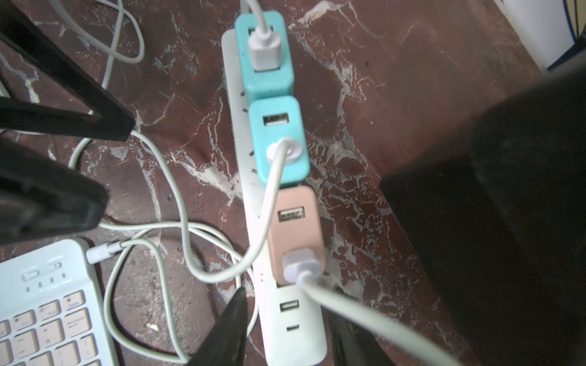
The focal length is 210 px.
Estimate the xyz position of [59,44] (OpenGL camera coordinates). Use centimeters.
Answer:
(-18.8, 10.4, -16.9)

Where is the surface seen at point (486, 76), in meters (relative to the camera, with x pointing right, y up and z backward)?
(0.185, 0.089, -0.190)

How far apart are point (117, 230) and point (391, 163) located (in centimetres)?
22.4

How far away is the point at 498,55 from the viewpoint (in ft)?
0.634

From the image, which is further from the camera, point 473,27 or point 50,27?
point 473,27

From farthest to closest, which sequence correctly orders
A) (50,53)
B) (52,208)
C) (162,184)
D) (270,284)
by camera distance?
1. (162,184)
2. (270,284)
3. (50,53)
4. (52,208)

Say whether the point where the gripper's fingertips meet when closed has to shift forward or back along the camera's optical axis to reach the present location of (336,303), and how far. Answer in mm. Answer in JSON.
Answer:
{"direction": "back", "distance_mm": 24}

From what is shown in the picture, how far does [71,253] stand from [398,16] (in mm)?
325

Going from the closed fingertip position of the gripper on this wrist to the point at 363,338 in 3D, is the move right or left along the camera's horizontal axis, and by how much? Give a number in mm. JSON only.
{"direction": "right", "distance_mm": 23}

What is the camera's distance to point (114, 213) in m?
0.158

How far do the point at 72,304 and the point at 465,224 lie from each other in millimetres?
250

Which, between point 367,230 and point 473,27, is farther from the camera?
point 473,27

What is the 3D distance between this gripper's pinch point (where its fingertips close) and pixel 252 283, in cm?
7.3

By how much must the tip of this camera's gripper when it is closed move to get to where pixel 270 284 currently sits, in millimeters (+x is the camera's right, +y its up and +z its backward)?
(-12, -13, -39)

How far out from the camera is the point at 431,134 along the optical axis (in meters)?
0.180

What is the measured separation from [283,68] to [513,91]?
0.231 meters

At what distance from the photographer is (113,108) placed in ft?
0.331

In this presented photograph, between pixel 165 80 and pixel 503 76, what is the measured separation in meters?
0.304

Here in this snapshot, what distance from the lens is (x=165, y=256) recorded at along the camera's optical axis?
6.16 inches

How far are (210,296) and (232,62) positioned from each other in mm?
162

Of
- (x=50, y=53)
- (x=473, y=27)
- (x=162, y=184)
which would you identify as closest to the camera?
(x=50, y=53)

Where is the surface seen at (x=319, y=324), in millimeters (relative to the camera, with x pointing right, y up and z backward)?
(21, -88, -134)

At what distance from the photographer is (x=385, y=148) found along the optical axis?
0.176 meters

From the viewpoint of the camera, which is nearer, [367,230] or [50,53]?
[50,53]

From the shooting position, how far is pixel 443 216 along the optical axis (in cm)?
11.0

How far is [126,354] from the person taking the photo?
14.9cm

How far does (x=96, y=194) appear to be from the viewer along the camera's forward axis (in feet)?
0.210
